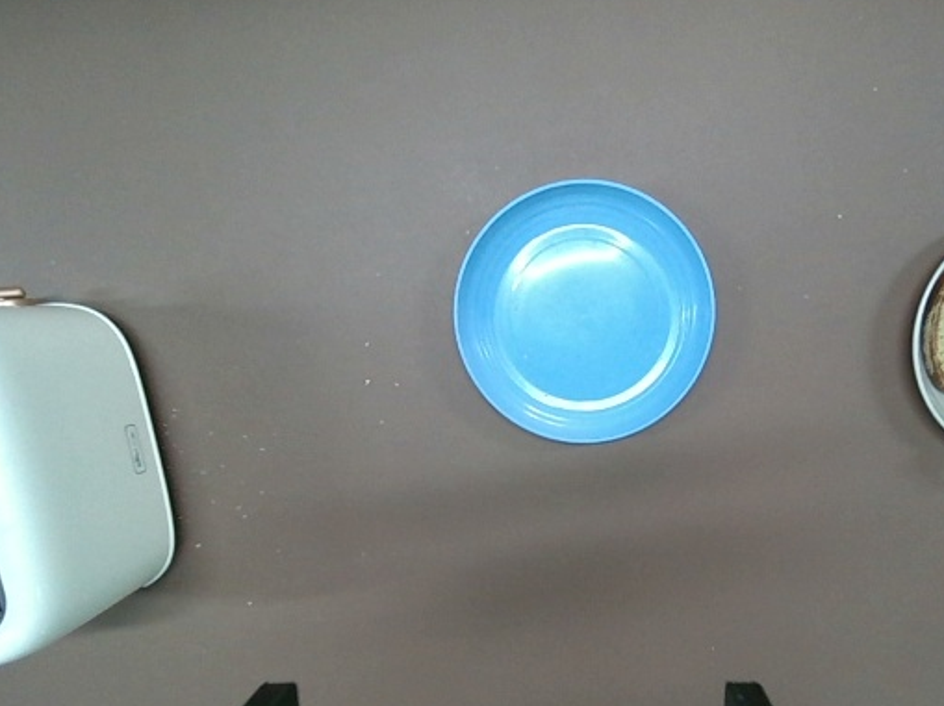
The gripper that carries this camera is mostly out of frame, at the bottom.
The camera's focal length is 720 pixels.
Input: Please say distance from gripper finger tip until the blue plate seen at 585,295. Measure in m.
Output: 0.431
Input: Along the approach direction, how far must the gripper still advance to reach the toaster seen at 65,504? Measure in m.
Output: 0.289
Input: Give me the side offset to the toaster seen at 65,504, measured from the fingertips. Measure in m. Count left as positive.
Output: 0.305
